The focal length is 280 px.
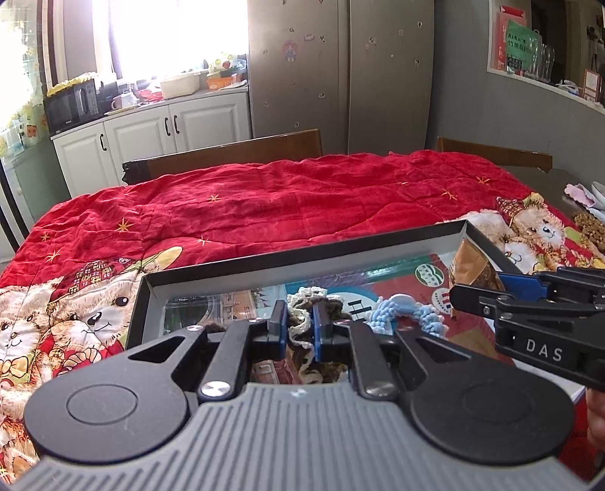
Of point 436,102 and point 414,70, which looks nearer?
point 414,70

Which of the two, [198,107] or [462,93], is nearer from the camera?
[462,93]

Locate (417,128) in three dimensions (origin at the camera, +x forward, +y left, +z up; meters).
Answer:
(1.312, -0.623, 0.586)

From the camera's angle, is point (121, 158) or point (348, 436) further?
point (121, 158)

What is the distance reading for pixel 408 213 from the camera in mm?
341

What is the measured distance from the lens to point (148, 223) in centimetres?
32.9

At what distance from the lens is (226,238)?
310 millimetres

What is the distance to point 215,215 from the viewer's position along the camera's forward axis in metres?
0.340

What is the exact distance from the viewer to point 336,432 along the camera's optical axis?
0.150 feet

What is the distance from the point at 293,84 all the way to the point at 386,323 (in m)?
1.186

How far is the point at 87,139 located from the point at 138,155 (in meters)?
0.389

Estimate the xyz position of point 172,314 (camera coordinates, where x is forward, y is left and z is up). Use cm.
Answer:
(21.2, 10.6, -6.2)

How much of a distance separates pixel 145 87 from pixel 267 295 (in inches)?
75.30

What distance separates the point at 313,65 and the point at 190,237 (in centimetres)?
108.3

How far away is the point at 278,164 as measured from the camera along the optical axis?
45.3cm

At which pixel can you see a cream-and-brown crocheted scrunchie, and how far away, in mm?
[300, 306], 145 mm

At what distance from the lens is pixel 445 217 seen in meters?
0.335

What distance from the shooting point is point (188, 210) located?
0.350 metres
